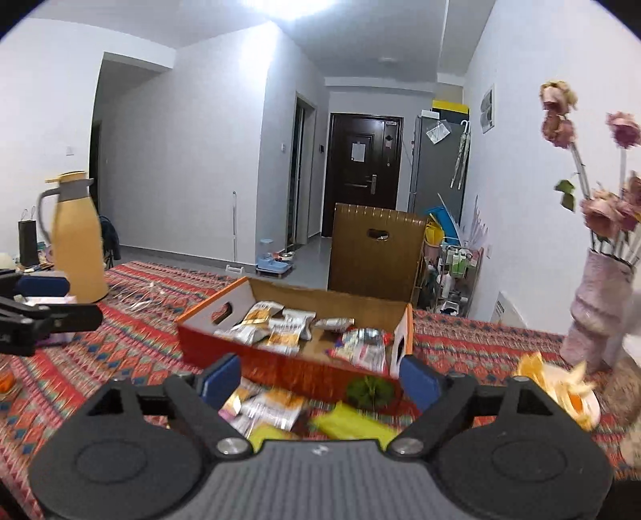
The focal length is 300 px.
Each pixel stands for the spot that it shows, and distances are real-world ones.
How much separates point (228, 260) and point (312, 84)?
2703 mm

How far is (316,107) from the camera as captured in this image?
12.365ft

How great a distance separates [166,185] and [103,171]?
1.465 m

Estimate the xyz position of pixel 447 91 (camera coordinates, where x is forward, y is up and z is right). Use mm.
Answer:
(2809, 2419, 1527)

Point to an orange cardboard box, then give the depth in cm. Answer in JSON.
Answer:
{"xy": [281, 372], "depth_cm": 36.5}

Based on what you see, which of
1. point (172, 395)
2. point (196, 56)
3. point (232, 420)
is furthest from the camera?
point (196, 56)

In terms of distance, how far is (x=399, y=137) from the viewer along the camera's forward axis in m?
4.157

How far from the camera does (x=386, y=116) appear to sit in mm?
4079

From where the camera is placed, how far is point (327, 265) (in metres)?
3.504

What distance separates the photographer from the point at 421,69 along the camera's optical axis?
3.017 metres

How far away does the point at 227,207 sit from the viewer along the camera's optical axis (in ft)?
9.484

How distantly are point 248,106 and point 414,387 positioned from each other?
3.081 metres

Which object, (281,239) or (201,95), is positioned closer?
(201,95)

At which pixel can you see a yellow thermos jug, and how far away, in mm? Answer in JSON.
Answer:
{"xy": [78, 240], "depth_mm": 495}

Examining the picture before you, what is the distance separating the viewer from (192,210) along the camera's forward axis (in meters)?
3.008

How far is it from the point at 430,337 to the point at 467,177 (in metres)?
2.628

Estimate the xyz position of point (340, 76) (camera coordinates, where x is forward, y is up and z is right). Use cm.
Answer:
(376.3, 330.7, 27.7)

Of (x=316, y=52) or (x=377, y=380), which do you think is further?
(x=316, y=52)

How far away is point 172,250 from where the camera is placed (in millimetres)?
3271
